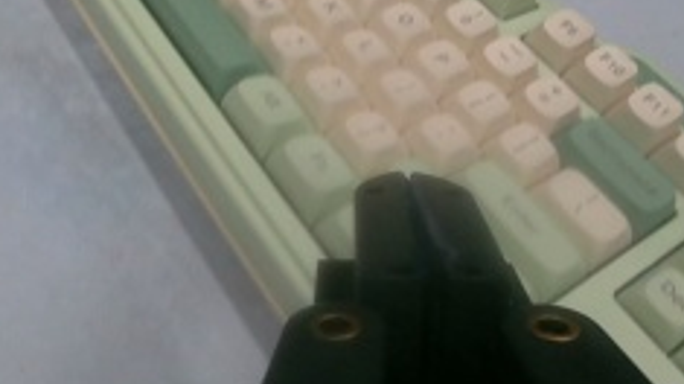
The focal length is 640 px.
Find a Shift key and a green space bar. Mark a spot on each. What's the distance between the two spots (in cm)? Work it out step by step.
Shift key: pixel (592, 144), depth ≈ 17.9 cm
Green space bar: pixel (222, 56), depth ≈ 17.4 cm
Offset in the image plane ≈ 10.6 cm
Depth offset = 17.9 - 17.4 = 0.5 cm
Total distance = √(offset in the image plane² + depth offset²) = √(10.6² + 0.5²) = 10.6 cm
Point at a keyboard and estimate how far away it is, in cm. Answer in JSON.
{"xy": [342, 48], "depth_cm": 18.7}
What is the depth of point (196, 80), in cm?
17.8
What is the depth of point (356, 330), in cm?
7.2
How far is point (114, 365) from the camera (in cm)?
14.7
